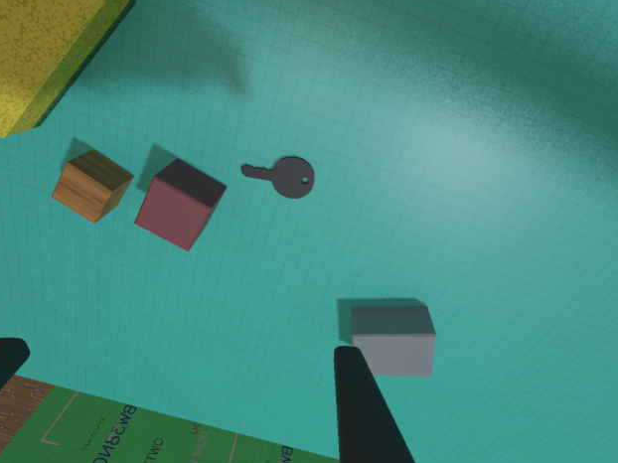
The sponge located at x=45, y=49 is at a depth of 16.5cm.
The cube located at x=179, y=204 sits 19.3cm from the camera.
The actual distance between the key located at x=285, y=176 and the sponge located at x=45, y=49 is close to 12.8cm.
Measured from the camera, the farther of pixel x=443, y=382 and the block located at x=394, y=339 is pixel x=443, y=382.
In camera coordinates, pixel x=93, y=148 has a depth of 21.7cm.
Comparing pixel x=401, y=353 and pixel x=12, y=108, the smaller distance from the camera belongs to pixel x=12, y=108.
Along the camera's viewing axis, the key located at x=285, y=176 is 21.3cm out.
